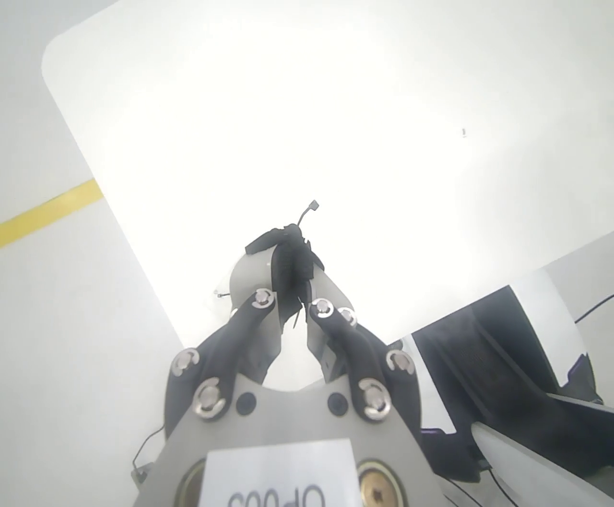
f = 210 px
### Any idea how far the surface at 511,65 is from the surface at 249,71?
352 mm

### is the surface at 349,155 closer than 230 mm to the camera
no

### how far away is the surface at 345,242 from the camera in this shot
295 mm

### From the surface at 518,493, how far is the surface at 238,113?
969 mm

